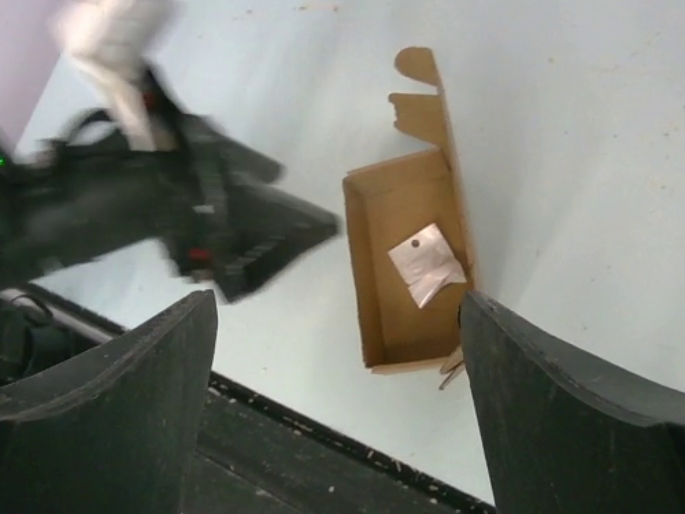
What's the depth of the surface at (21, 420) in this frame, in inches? Approx. 2.5 in.
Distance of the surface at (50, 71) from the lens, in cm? Approx. 80.8 cm.
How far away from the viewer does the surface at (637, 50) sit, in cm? Approx. 47.5 cm.
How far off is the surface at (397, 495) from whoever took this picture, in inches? Approx. 18.1 in.
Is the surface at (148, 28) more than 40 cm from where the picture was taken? No.
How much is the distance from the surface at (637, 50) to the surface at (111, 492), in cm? Approx. 54.3 cm.
